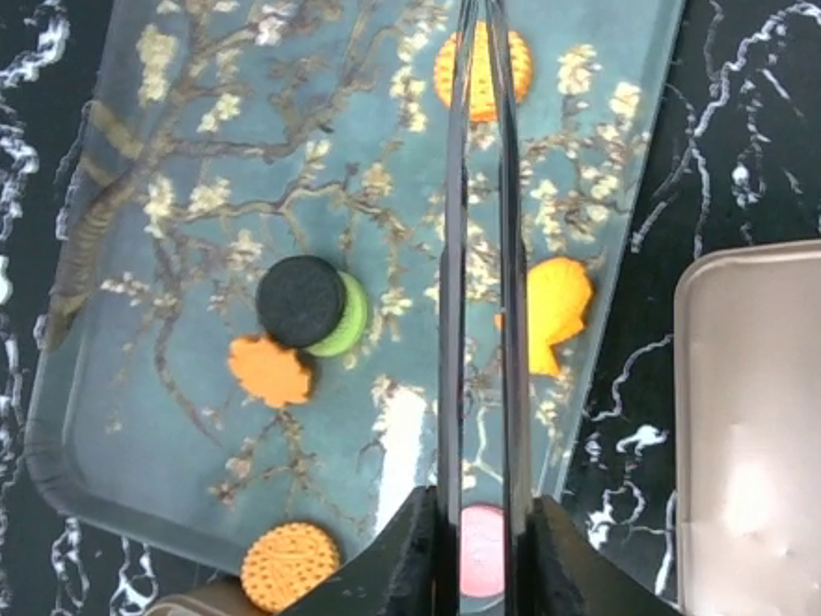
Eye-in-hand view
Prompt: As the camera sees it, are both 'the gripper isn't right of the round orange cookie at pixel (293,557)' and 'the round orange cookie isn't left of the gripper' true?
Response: No

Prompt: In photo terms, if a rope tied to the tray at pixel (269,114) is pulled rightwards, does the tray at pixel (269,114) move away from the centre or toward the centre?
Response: Toward the centre

